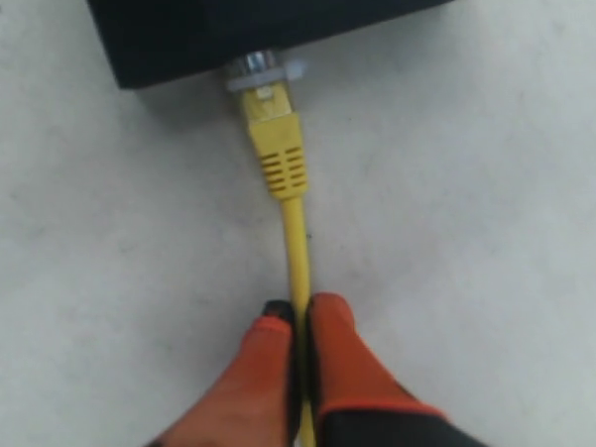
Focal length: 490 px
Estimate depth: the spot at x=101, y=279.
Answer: 12.6 cm
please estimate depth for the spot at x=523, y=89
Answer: 13.8 cm
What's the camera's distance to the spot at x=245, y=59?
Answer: 9.6 cm
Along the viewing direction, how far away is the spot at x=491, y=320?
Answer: 15.3 cm
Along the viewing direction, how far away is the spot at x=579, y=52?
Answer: 14.0 cm
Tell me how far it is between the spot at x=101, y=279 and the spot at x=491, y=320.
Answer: 11.4 cm
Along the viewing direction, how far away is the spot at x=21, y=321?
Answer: 12.5 cm
